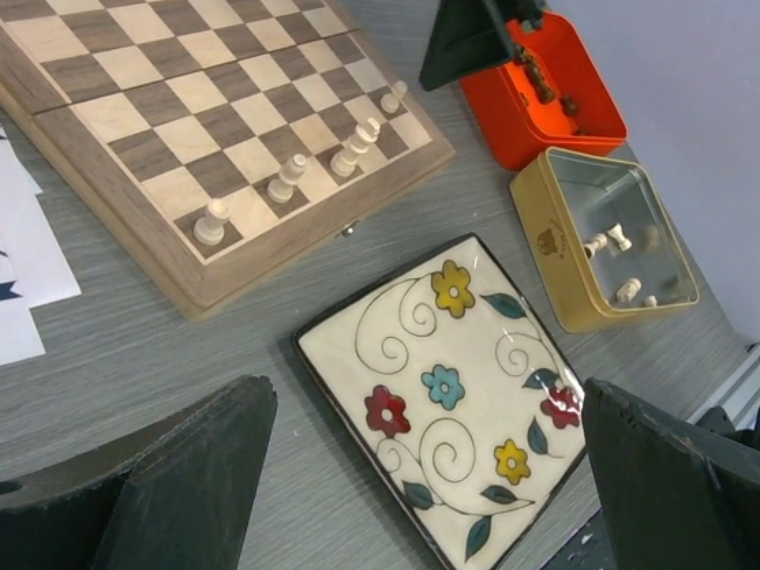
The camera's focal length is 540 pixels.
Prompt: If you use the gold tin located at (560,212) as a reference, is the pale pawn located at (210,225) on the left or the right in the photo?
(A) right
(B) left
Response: (B) left

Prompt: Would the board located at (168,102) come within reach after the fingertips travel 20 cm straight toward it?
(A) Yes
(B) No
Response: (B) No

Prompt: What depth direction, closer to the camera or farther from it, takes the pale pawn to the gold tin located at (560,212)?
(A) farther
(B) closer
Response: (A) farther

